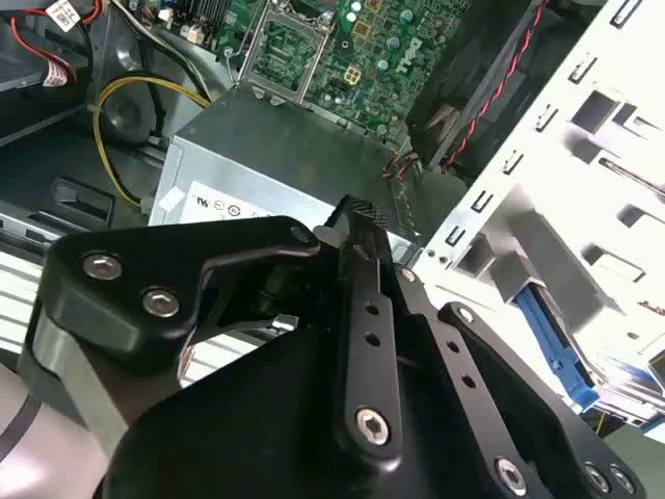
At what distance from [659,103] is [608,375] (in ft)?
0.735

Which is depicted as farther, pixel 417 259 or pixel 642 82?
pixel 642 82

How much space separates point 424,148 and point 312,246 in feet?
0.491

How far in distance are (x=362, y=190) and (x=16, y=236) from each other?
197 millimetres

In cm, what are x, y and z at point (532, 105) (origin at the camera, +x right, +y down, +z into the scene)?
(8.4, -5.9, 17.1)

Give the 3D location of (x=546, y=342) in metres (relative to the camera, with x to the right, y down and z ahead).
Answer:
(0.176, 0.078, 0.335)

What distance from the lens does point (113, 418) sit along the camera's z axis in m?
0.062

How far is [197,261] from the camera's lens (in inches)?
3.34

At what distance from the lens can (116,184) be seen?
296 millimetres

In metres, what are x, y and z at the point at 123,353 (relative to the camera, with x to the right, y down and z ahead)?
(-0.034, 0.017, 0.066)

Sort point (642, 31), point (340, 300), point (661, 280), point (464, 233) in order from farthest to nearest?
point (661, 280), point (642, 31), point (464, 233), point (340, 300)

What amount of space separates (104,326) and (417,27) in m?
0.303

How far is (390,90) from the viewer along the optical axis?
12.56 inches

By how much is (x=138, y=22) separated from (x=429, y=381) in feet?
1.062

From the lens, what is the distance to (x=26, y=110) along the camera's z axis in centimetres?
26.8

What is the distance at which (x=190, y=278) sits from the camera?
7.9cm

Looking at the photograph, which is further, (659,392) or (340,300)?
(659,392)

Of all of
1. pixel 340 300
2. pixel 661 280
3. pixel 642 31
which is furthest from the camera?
pixel 661 280

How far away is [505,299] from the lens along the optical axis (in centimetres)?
39.4

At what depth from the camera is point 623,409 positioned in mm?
299

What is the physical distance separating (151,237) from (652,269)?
1.590 ft

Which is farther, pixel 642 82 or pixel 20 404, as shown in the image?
pixel 20 404

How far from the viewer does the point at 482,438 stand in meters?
0.070
